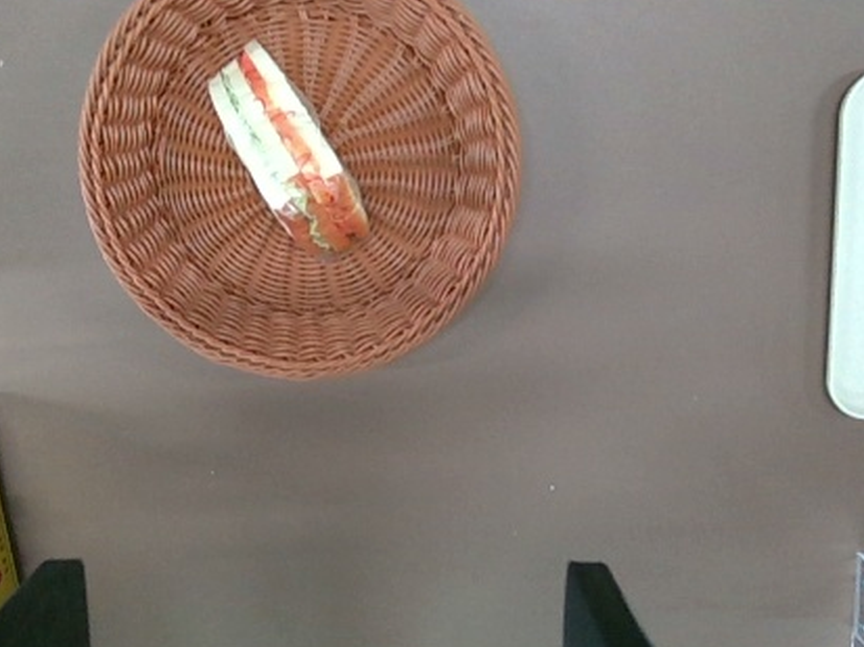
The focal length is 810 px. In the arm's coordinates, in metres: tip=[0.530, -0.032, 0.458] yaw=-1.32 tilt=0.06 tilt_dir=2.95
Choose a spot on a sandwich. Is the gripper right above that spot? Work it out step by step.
Sandwich: pixel (285, 147)
Spot straight below the gripper: (389, 251)
Error right in the picture: about -0.058 m
Error up in the picture: about 0.078 m
Picture right, in the arm's axes = (cos(yaw), sin(yaw)) = (cos(-1.32), sin(-1.32)) = (0.248, -0.969)
Picture up, in the arm's axes = (-sin(yaw), cos(yaw)) = (0.969, 0.248)
Move = error right * picture right + error up * picture up = -0.058 * (0.248, -0.969) + 0.078 * (0.969, 0.248) = (0.061, 0.076) m
Target = tip + move = (0.530, -0.032) + (0.061, 0.076) = (0.591, 0.044) m
Distance to move = sqrt(0.061^2 + 0.076^2) = 0.097 m
Lined up (within 0.02 m)? 0.097 >= 0.02, so no
